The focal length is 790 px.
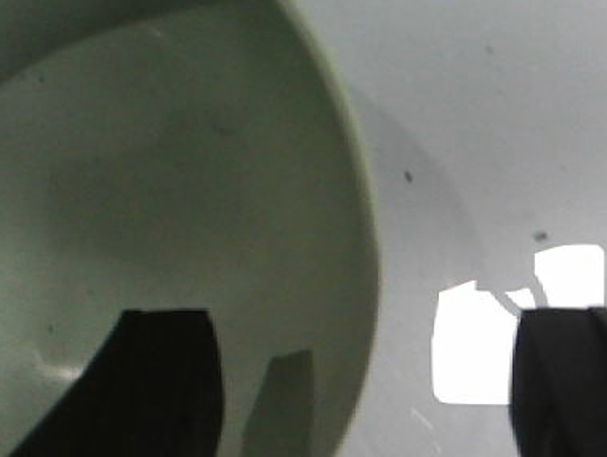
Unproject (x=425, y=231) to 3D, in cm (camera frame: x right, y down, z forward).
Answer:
(2.9, 0.1, 18.5)

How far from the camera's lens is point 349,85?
179 millimetres

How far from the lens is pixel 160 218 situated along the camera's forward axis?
0.185 meters

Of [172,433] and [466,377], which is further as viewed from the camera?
[466,377]

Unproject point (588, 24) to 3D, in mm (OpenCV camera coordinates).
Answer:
(65, -46, 173)

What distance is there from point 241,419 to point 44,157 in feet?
0.253

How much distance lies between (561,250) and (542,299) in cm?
1.2

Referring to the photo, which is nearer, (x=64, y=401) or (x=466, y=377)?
(x=64, y=401)

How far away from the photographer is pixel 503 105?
0.178 metres

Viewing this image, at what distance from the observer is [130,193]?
185mm

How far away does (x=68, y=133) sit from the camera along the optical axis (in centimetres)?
18.3

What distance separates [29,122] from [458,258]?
0.342ft

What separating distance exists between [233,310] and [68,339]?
0.131 feet

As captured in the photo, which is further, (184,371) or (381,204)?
(381,204)

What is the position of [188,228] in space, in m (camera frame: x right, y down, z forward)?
(-0.027, 0.000, 0.185)

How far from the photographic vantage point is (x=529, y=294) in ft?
0.613

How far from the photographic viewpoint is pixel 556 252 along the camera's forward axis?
0.604 feet

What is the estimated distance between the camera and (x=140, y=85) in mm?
180

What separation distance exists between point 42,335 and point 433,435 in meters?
0.096

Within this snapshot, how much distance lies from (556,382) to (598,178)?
0.100m

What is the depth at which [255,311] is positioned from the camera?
189 millimetres
